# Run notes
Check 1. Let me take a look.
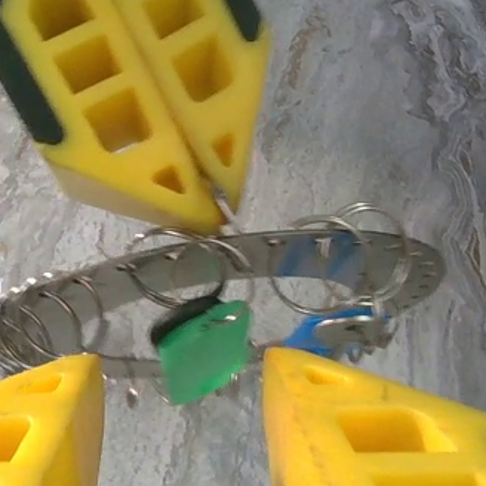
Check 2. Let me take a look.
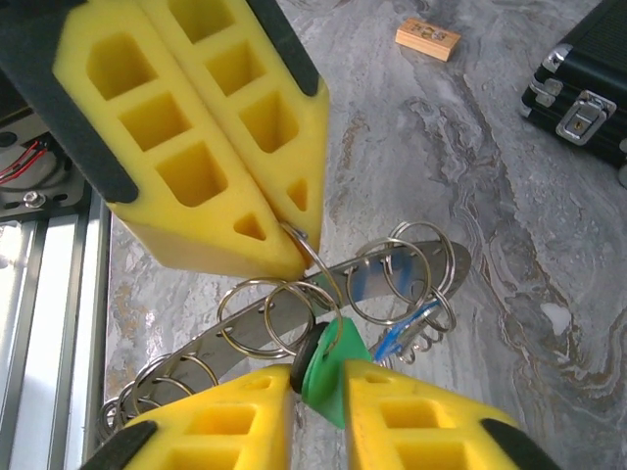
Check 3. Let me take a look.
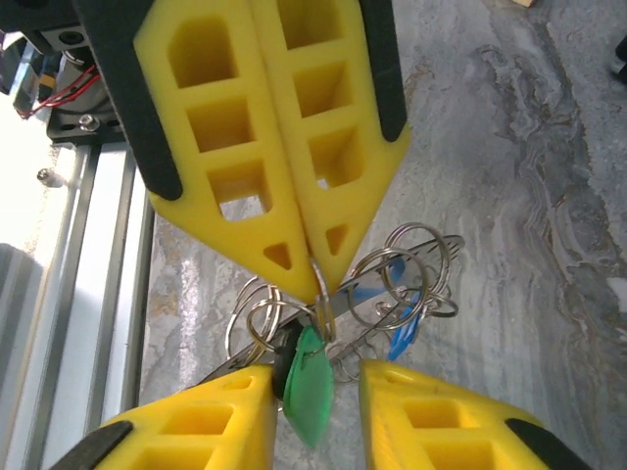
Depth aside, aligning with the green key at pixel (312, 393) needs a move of 0.2 cm left and 0.8 cm down.
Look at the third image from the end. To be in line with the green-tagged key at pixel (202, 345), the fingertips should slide 0.4 cm right.
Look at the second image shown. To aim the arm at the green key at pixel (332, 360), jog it 0.3 cm right and 0.2 cm up.
